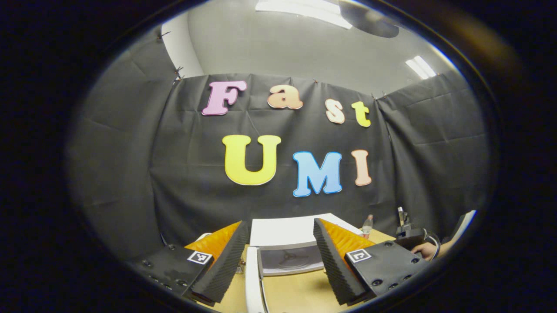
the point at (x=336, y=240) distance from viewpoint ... 95 millimetres
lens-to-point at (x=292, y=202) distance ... 811 millimetres
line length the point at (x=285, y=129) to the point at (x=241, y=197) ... 555 millimetres
